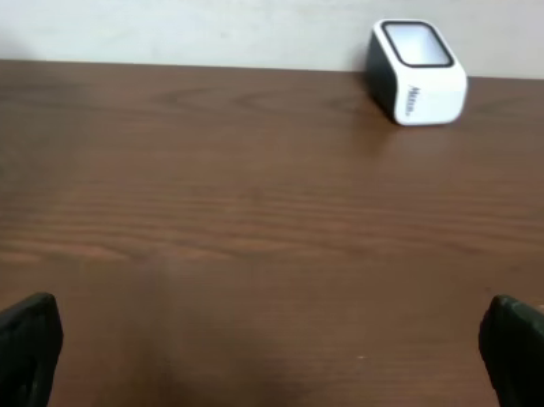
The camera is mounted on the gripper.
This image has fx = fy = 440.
<question>from the fingertips, is the small white box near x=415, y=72 under 90 centimetres away
Yes or no?</question>
<answer>Yes</answer>
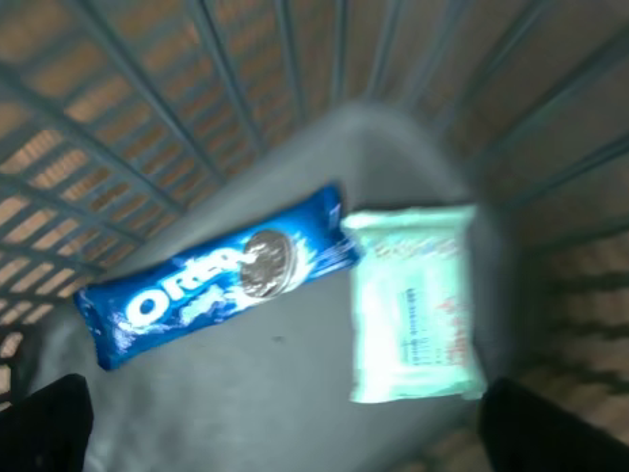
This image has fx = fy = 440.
<question>from the fingertips, is the blue Oreo pack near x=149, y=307 under 12 centimetres away
Yes or no?</question>
<answer>No</answer>
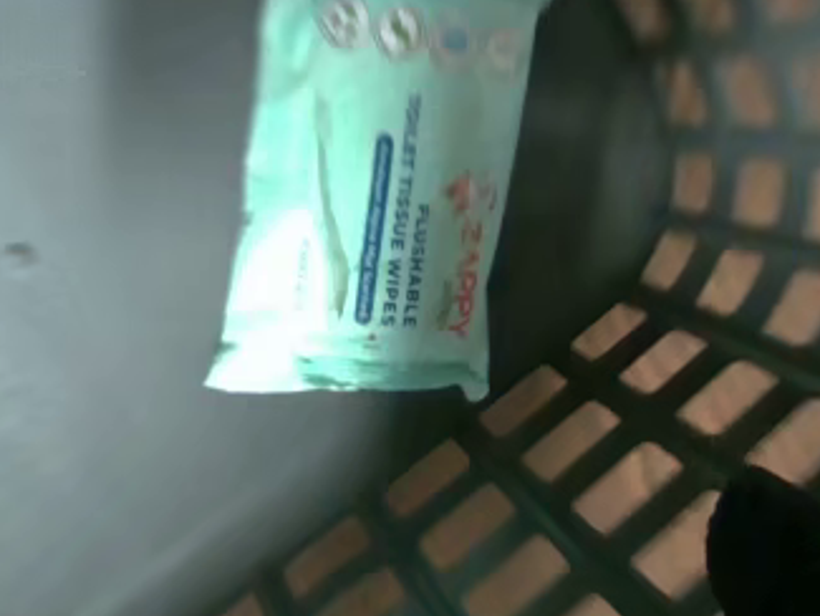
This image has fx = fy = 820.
<question>from the fingertips, is the pale green packet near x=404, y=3 under 9 centimetres away
Yes or no?</question>
<answer>No</answer>
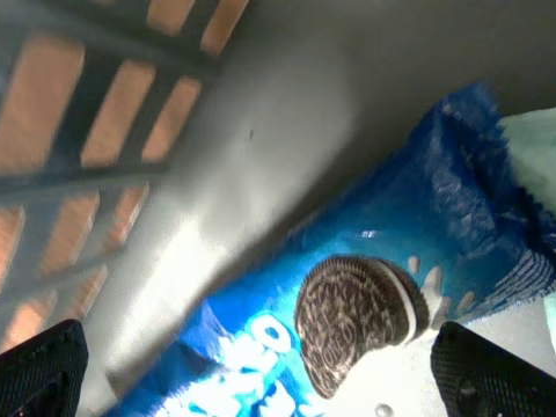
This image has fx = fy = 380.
<question>from the fingertips, is the blue Oreo pack under 9.6 centimetres away
Yes or no?</question>
<answer>Yes</answer>
